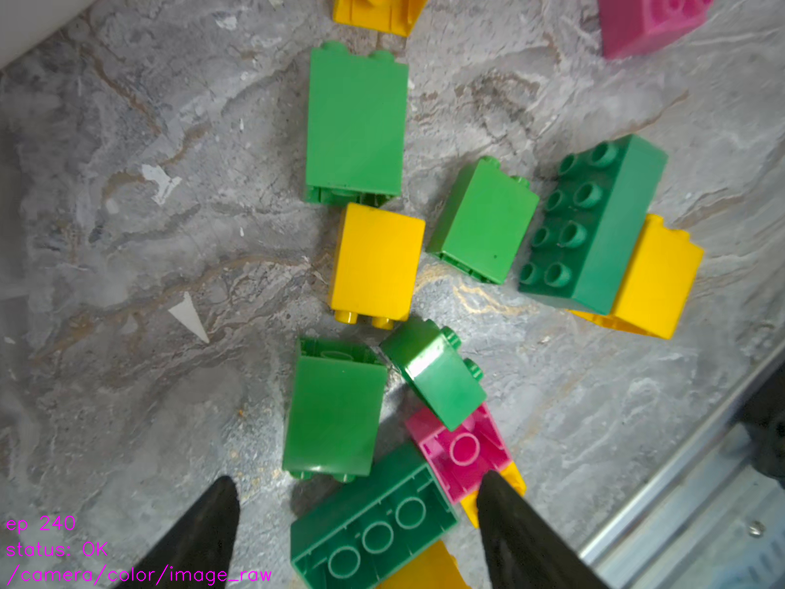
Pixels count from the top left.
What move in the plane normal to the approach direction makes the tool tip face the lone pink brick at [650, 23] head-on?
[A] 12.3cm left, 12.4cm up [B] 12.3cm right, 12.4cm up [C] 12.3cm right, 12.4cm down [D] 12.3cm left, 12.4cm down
B
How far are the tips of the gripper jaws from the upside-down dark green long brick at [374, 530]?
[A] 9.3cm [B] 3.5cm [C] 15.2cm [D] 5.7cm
D
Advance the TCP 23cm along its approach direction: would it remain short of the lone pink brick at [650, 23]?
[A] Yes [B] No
B
